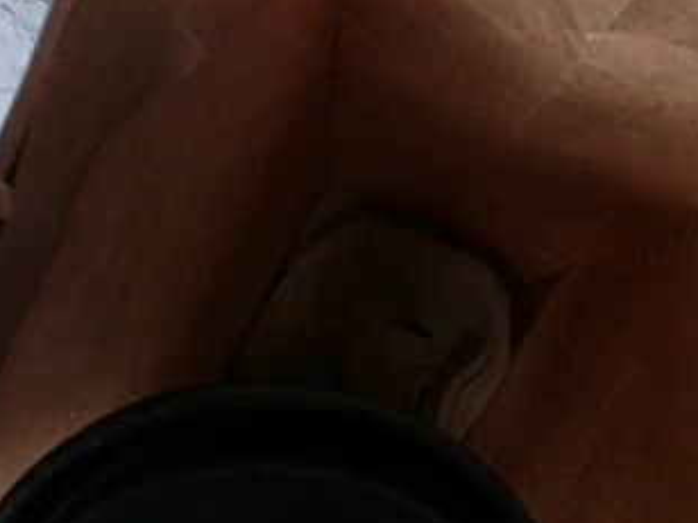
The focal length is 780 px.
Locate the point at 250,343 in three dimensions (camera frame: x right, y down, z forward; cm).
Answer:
(-4.4, 3.6, 34.6)

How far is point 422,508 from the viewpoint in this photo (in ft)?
0.296

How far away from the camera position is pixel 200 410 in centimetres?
9.3

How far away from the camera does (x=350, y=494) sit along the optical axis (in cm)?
9.0

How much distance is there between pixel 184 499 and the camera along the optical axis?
8.7 centimetres

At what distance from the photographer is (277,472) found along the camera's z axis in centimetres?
8.9

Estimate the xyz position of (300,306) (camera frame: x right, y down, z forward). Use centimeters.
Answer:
(-2.2, 2.0, 35.0)

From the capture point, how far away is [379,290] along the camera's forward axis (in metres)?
0.347

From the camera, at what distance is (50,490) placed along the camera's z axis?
8.9cm

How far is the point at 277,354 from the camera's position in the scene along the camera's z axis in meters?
0.347

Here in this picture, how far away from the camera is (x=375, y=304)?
0.346m
